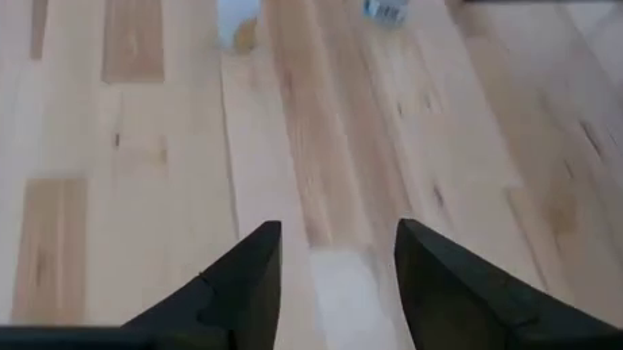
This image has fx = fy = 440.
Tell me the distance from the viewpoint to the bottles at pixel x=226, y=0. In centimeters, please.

31.0 cm

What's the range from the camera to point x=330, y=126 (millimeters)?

336 mm

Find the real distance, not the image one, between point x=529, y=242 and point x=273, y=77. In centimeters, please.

22.6 cm

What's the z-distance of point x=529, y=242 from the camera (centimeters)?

31.7 cm

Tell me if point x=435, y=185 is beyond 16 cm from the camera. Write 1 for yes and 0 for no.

1

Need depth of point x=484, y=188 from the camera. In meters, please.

0.332 m

